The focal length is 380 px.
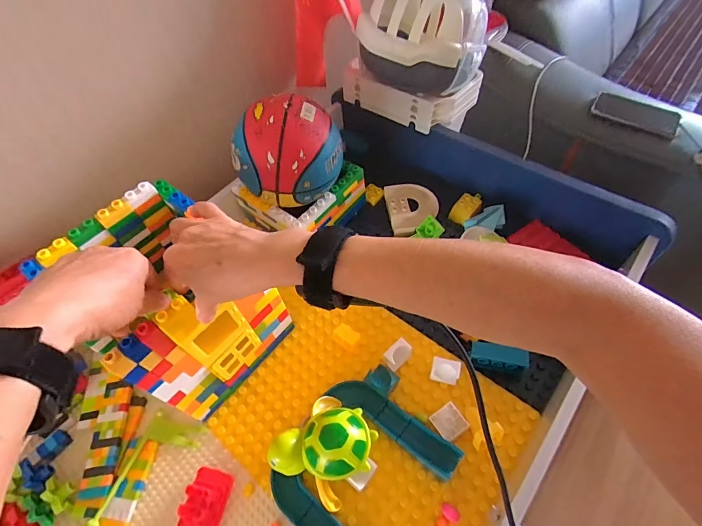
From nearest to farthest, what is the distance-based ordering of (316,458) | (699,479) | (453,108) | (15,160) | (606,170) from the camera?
1. (699,479)
2. (316,458)
3. (15,160)
4. (453,108)
5. (606,170)

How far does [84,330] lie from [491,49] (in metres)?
0.953

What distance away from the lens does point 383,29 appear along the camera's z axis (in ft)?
1.766

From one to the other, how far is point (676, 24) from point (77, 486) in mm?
2307

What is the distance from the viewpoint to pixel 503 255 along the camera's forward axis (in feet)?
0.753

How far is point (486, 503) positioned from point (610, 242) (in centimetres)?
36.9

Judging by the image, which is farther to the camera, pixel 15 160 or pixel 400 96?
pixel 400 96

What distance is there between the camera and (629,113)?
0.792 m

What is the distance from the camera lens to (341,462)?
0.368 metres

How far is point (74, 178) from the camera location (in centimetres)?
47.9

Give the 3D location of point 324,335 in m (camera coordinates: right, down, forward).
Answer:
(-0.035, 0.098, 0.507)

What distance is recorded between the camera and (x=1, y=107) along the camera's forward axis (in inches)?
15.77

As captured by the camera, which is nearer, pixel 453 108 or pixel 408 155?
pixel 453 108

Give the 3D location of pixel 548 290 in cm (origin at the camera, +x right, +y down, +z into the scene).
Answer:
(11.4, 1.6, 21.7)

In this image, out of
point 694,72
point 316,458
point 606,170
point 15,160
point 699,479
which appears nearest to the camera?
point 699,479

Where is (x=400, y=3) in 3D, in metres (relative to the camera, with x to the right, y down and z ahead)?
(0.069, -0.364, 0.524)

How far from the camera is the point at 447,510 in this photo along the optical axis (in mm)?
381

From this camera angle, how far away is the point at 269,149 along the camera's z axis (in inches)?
17.85

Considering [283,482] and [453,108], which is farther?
[453,108]

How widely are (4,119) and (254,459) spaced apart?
0.465 metres

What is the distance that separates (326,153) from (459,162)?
0.243 meters

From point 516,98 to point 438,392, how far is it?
702 millimetres

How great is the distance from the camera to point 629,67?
128.5cm
